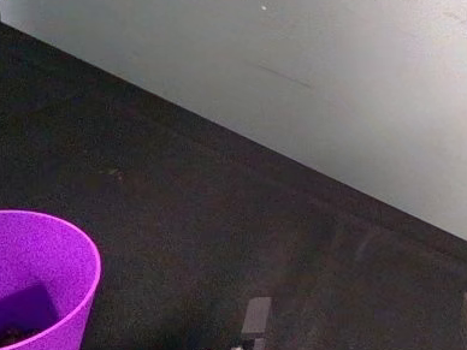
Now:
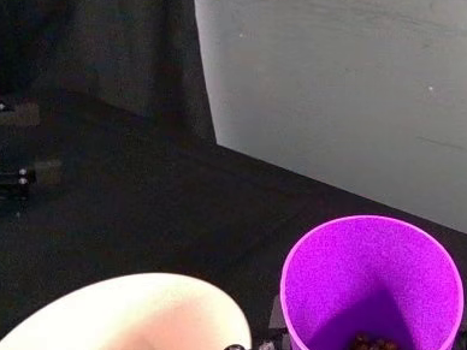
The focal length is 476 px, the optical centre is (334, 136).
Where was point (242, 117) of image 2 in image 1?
[42, 8]
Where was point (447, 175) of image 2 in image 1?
[267, 104]
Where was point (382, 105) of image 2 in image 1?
[209, 18]
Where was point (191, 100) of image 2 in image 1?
out of view
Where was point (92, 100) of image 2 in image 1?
out of view
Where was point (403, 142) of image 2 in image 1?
[227, 63]
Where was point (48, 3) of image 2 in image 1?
out of view
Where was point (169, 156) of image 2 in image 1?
out of view
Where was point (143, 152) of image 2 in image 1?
out of view
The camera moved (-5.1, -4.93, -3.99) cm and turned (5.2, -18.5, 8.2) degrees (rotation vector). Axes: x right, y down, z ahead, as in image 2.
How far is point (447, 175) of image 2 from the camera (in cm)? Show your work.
Same point in image 1: (267, 104)
Lens distortion: small
Corrected for the turn = (267, 104) rotated by (-5.2, 18.5, -8.2) degrees = (421, 146)
Parallax in y = 146 - 175 = -29 px
Pixels from centre = 146 - 136 = 10 px
Depth = (focal length · move down - pixels from centre · move ahead) / parallax = (476 · (-4.93) - 10 · (-3.99)) / (-29) = (-2346.68 - (-39.9)) / (-29) = -2306.78 / (-29) = 79.5 cm
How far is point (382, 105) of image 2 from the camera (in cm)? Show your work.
Same point in image 1: (209, 18)
Lens distortion: small
Corrected for the turn = (209, 18) rotated by (-5.2, 18.5, -8.2) degrees = (354, 74)
Parallax in y = 74 - 105 = -31 px
Pixels from centre = 74 - 136 = -62 px
Depth = (focal length · move down - pixels from centre · move ahead) / parallax = (476 · (-4.93) - (-62) · (-3.99)) / (-31) = (-2346.68 - 247.38) / (-31) = -2594.06 / (-31) = 83.7 cm
